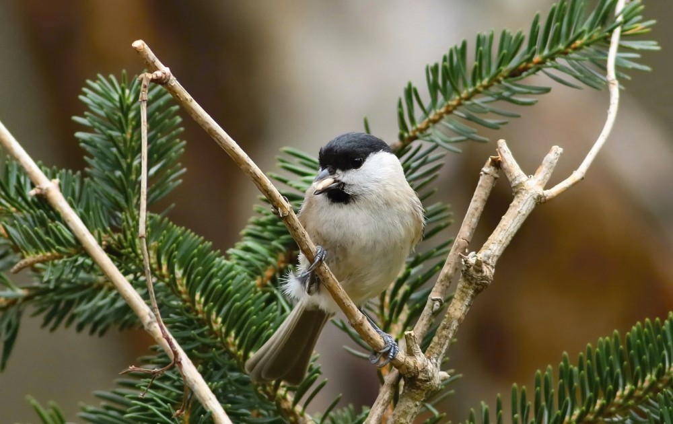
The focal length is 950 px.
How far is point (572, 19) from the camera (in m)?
0.360
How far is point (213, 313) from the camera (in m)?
0.334
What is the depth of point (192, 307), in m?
0.335
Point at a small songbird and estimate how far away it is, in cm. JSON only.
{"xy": [346, 243], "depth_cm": 40.0}
